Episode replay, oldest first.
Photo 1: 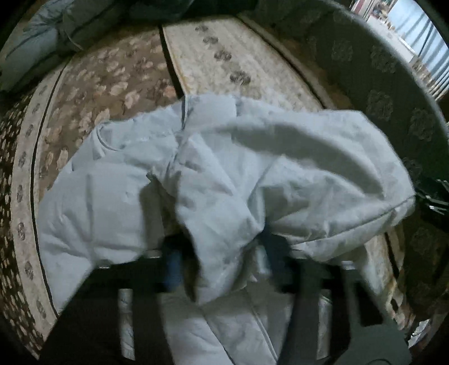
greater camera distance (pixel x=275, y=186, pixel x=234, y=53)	Pixel x=234, y=53.
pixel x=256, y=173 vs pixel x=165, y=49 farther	Pixel x=165, y=49.
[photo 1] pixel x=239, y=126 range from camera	14.0cm.
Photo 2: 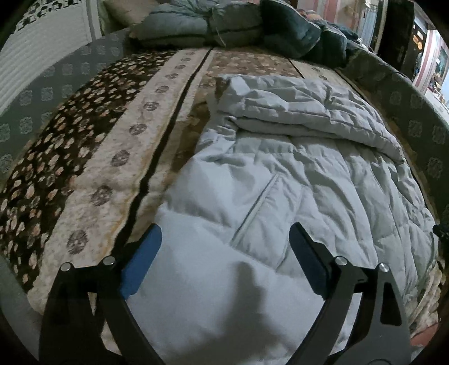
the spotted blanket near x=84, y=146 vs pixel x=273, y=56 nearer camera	The spotted blanket near x=84, y=146.
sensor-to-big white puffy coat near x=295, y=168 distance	23.3cm.
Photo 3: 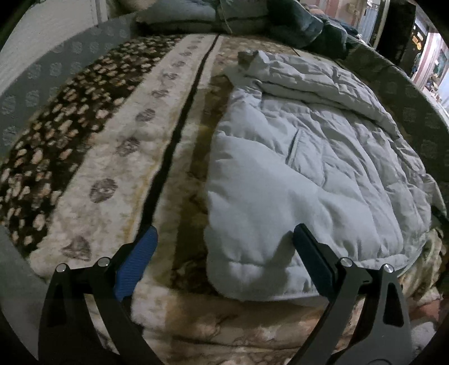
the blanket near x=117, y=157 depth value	24.7cm.
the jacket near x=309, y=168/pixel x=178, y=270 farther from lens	The jacket near x=309, y=168.
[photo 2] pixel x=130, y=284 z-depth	6.2cm.
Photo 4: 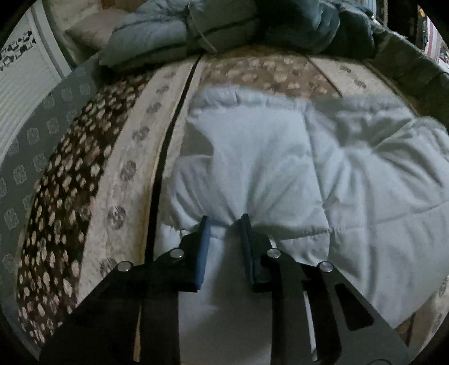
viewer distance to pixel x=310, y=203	12.5cm.
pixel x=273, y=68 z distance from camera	44.6cm.
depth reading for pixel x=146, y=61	63.6cm.
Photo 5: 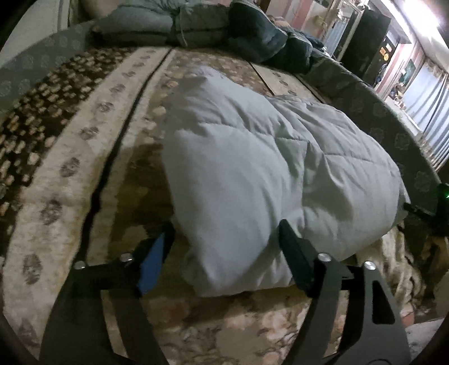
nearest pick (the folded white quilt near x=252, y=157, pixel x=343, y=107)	The folded white quilt near x=252, y=157.
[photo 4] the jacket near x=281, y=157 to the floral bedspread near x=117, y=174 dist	34.0cm.
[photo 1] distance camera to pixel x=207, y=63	32.9cm.
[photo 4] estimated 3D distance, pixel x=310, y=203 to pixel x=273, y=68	49.5cm.
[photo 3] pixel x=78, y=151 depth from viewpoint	25.1cm.
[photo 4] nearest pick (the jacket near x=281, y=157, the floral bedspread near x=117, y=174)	The jacket.
